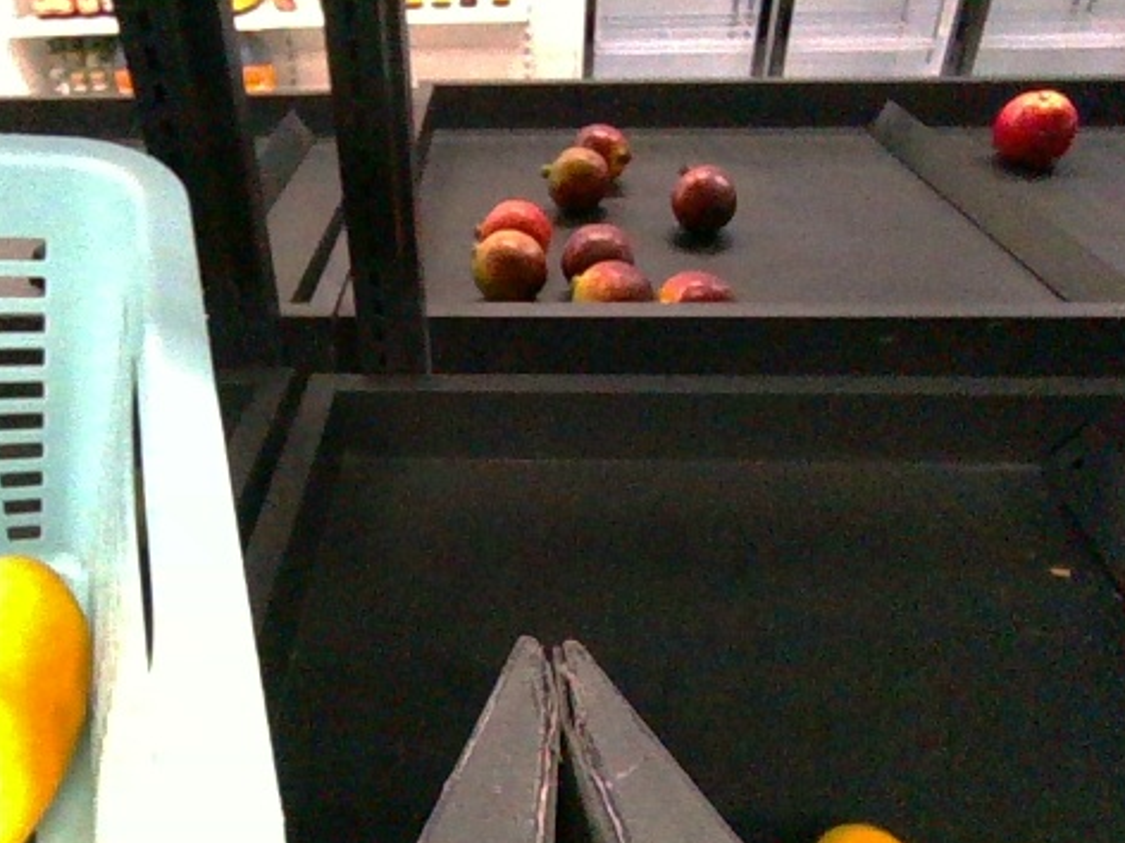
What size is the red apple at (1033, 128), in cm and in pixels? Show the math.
True size ≈ 9.6 cm
Endpoints: (1007, 102), (1061, 156)
Size in pixels = √((1061 - 1007)² + (156 - 102)²) = 76 px
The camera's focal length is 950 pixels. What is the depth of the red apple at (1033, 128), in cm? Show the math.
Depth = focal length · true size / size in pixels = 950 · 9.6 / 76 = 120.0 cm
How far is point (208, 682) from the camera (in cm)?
19.0
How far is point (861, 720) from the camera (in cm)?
58.6
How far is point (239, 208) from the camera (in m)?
0.775
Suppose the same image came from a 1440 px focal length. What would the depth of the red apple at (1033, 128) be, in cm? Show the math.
Depth = focal length · true size / size in pixels = 1440 · 9.6 / 76 = 181.9 cm
